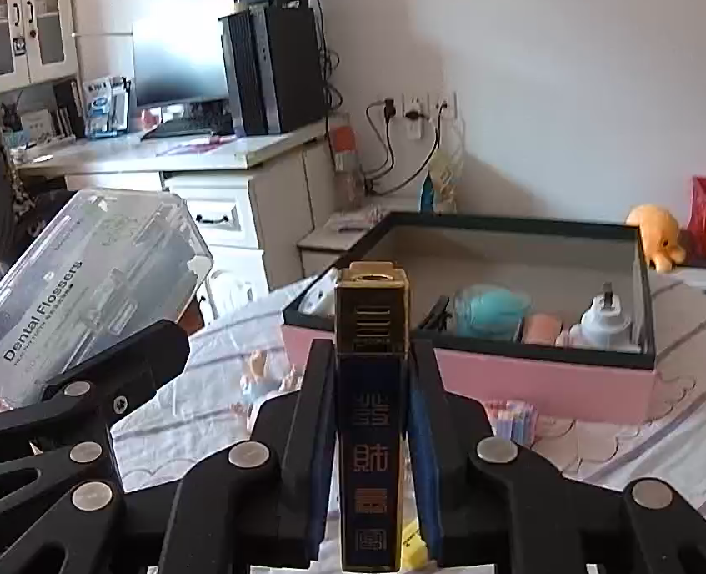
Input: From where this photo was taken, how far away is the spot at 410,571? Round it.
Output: It's roughly 24 centimeters from the lens.
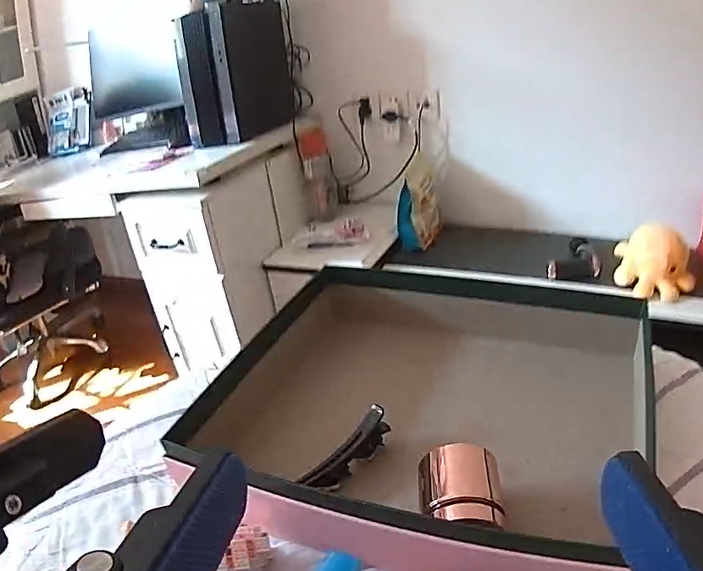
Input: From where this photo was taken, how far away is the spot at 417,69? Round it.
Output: It's roughly 131 centimeters from the lens.
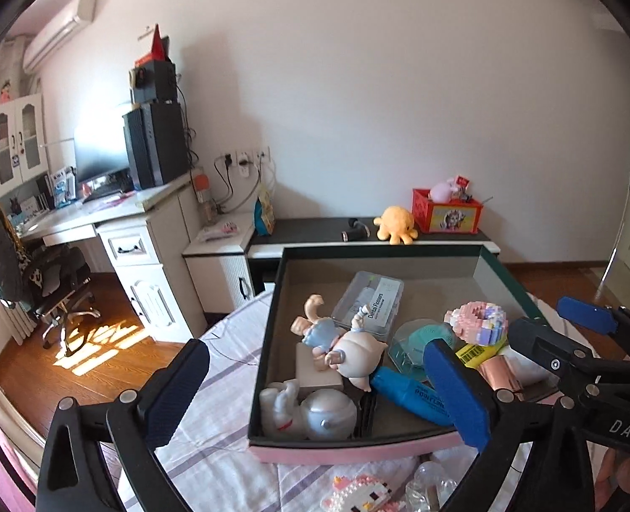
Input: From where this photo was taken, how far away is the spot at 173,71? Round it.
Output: It's roughly 85 centimeters from the lens.
